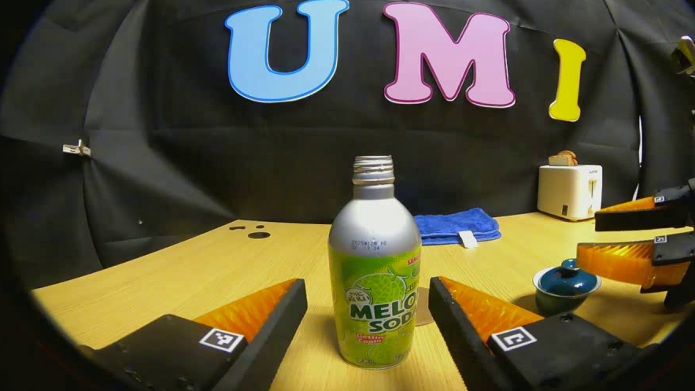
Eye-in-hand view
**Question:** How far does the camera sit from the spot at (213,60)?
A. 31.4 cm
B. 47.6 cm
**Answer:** B. 47.6 cm

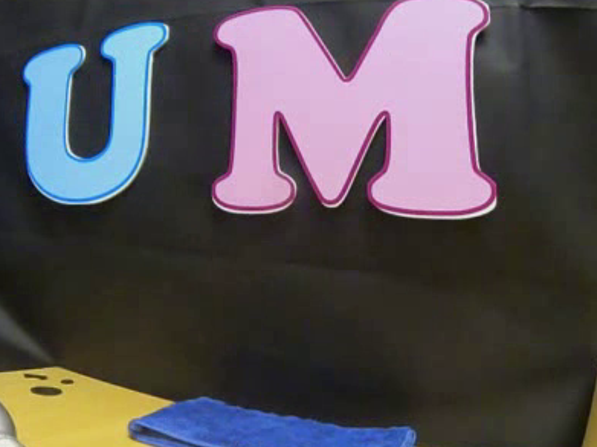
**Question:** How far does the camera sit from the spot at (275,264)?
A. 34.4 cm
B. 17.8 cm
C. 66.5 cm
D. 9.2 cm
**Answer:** C. 66.5 cm

